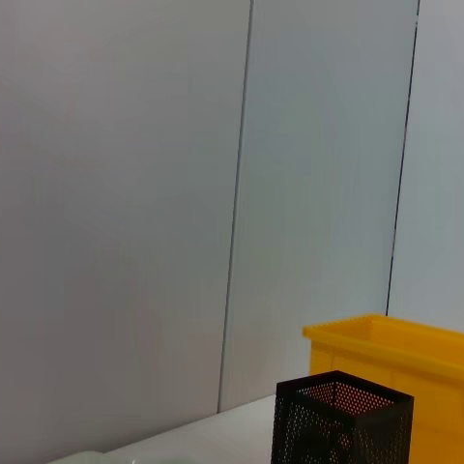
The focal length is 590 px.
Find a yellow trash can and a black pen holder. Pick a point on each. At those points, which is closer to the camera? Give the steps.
Yellow trash can: at (443, 378), depth ≈ 48.9 cm
Black pen holder: at (341, 421), depth ≈ 38.6 cm
Compare the depths: 38.6 < 48.9
Answer: black pen holder
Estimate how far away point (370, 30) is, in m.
0.821
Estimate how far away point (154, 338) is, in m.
0.579
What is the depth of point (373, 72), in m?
0.840
